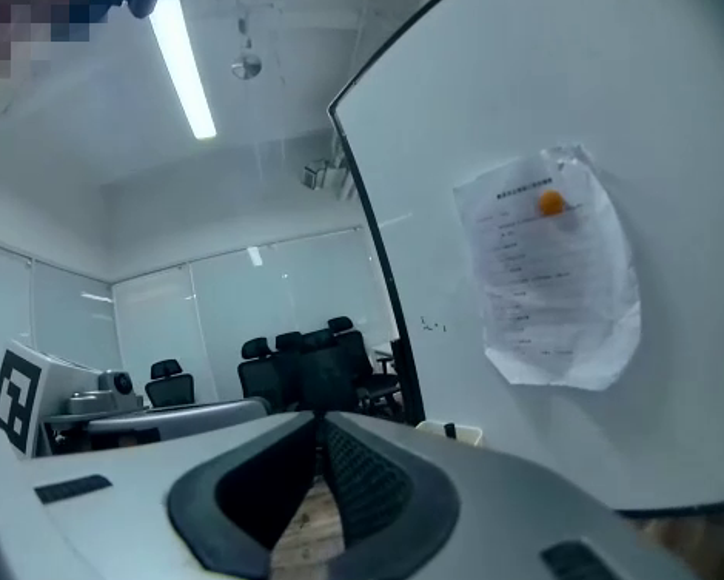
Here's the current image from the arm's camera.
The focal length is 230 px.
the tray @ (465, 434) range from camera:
34 centimetres
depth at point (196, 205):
239 centimetres
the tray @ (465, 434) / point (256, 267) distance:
270 centimetres
